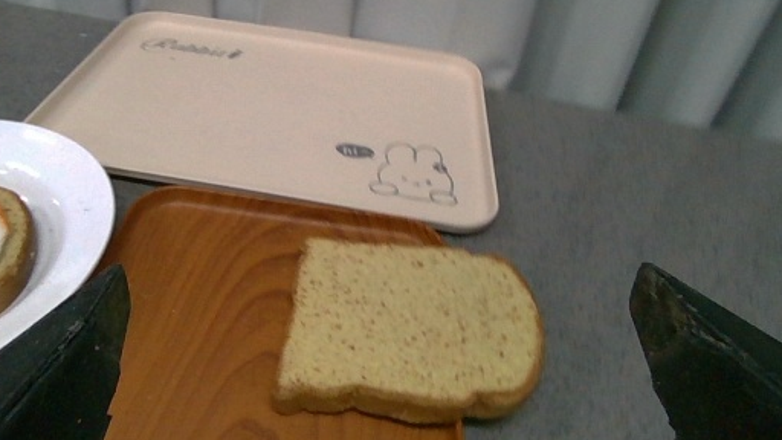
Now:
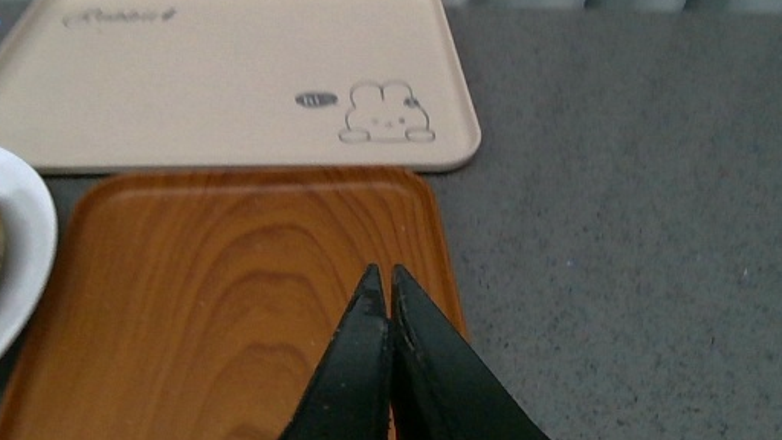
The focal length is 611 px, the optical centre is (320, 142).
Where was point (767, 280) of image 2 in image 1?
hidden
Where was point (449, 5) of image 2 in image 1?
[489, 87]
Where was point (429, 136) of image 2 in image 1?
[452, 200]
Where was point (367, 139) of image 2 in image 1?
[395, 193]
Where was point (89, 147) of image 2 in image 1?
[148, 157]
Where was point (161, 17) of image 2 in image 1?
[228, 56]
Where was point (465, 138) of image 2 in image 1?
[483, 207]
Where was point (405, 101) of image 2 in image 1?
[434, 166]
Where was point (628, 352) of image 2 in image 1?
[602, 422]
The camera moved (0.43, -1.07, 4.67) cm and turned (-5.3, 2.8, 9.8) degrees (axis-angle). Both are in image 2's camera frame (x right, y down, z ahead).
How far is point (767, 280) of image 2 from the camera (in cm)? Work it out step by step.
In image 1: hidden, so can't triangulate
Estimated depth ≈ 33.9 cm
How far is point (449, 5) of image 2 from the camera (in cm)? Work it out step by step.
In image 1: (489, 87)
Lens distortion: small
Without the rotation = (489, 87) rotated by (5.3, -2.8, -9.8) degrees = (443, 5)
Shift in x = 443 - 449 = -6 px, too small to triangulate
Estimated depth ≈ 60.3 cm
